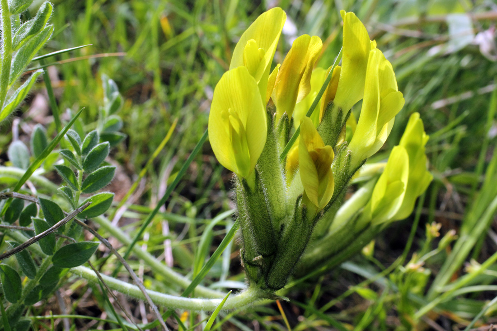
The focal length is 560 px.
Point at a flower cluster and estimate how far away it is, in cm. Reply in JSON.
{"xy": [316, 151], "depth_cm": 7.3}
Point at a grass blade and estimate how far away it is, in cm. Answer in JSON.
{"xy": [164, 197], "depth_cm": 9.0}
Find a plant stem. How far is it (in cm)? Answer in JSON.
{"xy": [173, 299], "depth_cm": 8.0}
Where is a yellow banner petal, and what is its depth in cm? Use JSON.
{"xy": [237, 122], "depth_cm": 7.0}
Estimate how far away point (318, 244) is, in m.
0.10
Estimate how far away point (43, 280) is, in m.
0.08
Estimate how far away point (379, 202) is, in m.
0.09
